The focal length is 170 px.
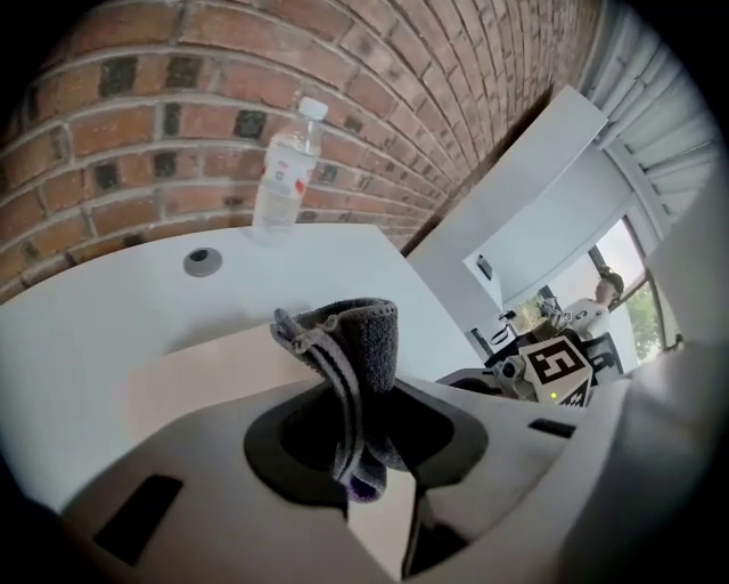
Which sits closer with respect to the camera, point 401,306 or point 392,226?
point 401,306

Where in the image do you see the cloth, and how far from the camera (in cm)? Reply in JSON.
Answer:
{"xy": [358, 375], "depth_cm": 7.9}

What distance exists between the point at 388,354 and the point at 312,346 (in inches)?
1.51

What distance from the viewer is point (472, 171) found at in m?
0.696

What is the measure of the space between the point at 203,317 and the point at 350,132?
0.385 metres

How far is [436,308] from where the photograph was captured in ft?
1.438

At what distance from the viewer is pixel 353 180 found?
372 mm

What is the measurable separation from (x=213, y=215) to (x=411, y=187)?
58.4 cm

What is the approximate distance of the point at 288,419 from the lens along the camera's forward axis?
56mm

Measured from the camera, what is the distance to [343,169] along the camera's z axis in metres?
0.327

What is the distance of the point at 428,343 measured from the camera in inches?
13.70

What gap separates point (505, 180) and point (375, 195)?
2.318 ft

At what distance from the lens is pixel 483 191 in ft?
2.234

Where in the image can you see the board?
(193, 366)

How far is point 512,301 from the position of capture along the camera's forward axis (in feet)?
5.506

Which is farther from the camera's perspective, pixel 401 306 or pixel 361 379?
pixel 401 306

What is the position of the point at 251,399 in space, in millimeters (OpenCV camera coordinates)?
(-53, 51, 65)

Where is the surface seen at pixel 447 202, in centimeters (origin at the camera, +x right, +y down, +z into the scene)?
(49.0, -52.2, 87.2)

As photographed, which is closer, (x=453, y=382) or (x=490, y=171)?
(x=453, y=382)
